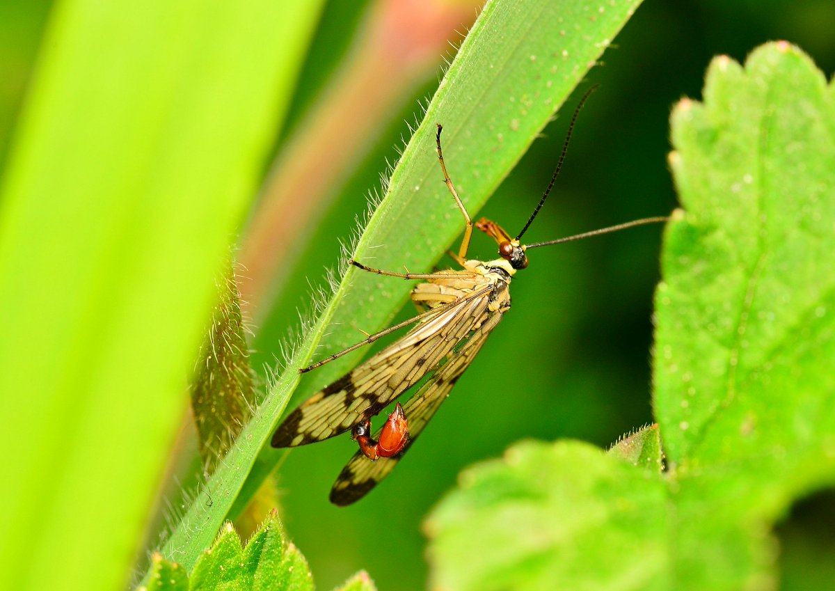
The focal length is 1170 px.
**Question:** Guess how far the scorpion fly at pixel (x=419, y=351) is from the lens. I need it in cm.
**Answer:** 5.6 cm

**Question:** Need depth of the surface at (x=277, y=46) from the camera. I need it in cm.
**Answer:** 3.3 cm

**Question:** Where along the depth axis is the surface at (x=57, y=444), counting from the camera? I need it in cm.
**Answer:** 3.4 cm

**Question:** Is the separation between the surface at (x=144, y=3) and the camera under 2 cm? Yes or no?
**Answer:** No

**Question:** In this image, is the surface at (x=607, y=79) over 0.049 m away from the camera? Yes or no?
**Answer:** Yes

